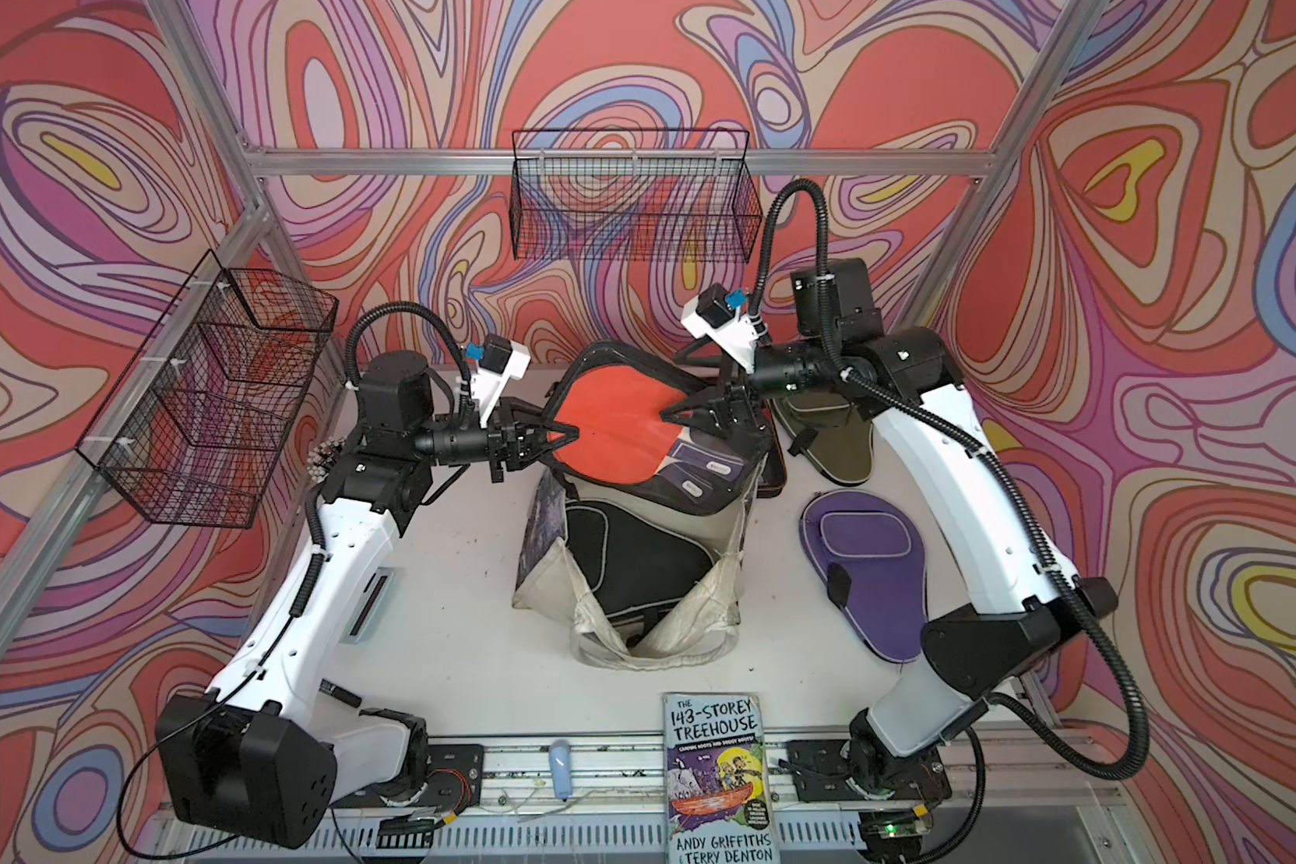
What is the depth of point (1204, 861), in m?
0.634
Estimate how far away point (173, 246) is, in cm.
77.1
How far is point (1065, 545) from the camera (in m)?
0.789
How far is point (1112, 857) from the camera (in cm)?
70.1
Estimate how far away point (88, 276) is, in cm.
63.8
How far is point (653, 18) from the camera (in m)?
0.788
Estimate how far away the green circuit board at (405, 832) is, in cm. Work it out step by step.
Opposite edges: (375, 832), (435, 832)
Actual size ≈ 7.4 cm
Size in pixels = 435 - 375 = 60 px
Focal length ≈ 570 px
Distance = focal length * actual size / size in pixels = 570 * 7.4 / 60 = 70.3 cm
